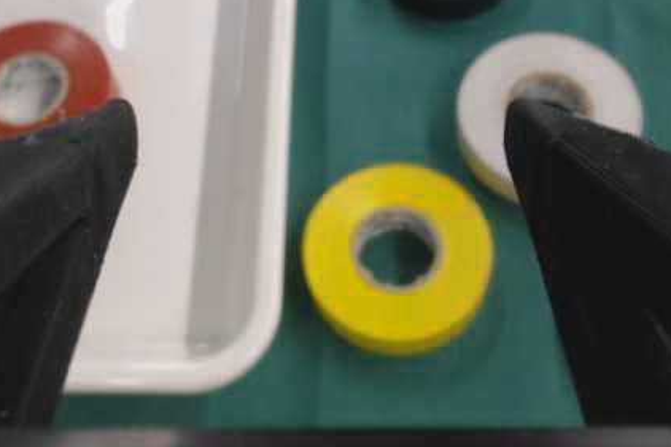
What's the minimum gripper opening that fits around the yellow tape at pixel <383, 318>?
7.5 centimetres
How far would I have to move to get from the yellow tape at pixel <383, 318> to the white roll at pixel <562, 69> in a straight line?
13.6 centimetres
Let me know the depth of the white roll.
43.8 centimetres
